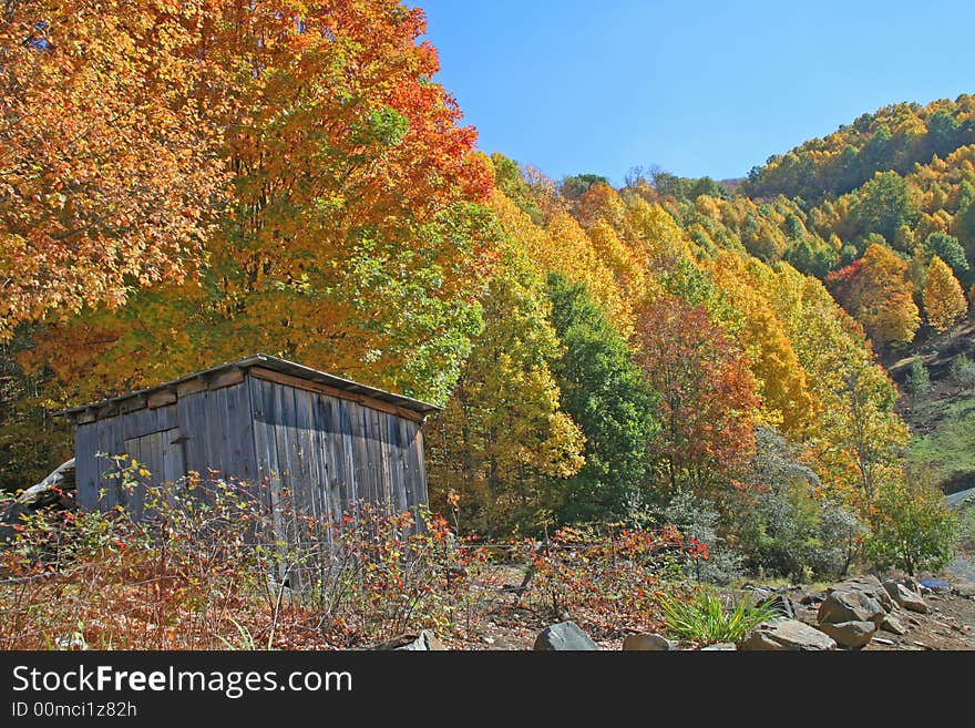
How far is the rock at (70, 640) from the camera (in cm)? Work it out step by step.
Endpoints: (56, 643), (88, 643)
True size ≈ 21.4 cm
Size in pixels = 88 - 56 = 32 px
Focal length ≈ 780 px
Distance from the camera = focal length * true size / size in pixels = 780 * 21.4 / 32 = 521.6 cm
